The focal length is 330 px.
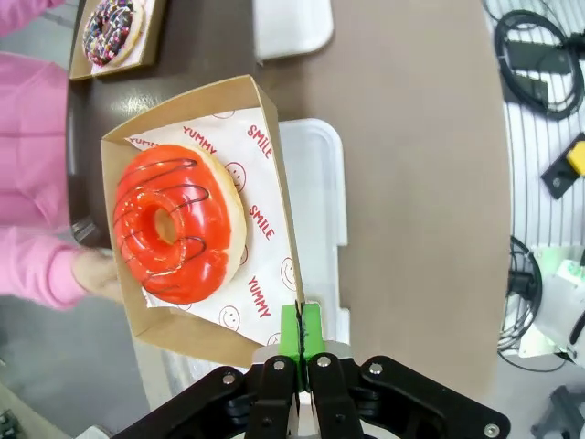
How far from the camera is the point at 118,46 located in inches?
11.74

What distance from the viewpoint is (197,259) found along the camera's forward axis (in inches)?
6.48

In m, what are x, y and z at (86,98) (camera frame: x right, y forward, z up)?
(-0.266, 0.349, 0.163)

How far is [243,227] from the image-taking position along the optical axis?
172 millimetres

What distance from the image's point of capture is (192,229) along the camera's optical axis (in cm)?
16.1

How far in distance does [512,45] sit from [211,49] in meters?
0.57

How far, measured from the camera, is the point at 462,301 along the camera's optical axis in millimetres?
454

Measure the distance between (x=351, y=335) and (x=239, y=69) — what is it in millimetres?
417

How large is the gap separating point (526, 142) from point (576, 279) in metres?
0.28

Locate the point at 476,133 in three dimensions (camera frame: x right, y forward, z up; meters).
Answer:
(0.269, 0.419, 0.133)

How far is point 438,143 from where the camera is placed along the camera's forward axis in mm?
437

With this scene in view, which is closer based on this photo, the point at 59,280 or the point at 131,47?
the point at 131,47

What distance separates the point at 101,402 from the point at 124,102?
2585mm

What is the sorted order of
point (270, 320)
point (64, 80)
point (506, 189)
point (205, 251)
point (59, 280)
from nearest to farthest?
1. point (205, 251)
2. point (270, 320)
3. point (59, 280)
4. point (506, 189)
5. point (64, 80)

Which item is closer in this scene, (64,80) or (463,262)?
(463,262)

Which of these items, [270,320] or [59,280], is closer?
[270,320]

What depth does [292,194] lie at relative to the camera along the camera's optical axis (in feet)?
1.64

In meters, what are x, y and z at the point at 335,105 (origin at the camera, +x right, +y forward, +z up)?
(0.064, 0.471, 0.177)

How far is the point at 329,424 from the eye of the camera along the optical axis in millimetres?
72

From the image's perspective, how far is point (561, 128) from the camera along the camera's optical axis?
48.6cm

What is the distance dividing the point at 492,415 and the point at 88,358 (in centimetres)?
260.3

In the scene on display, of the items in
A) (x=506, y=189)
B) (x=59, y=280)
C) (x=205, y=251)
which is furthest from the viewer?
(x=506, y=189)

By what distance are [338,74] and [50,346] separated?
113.66 inches
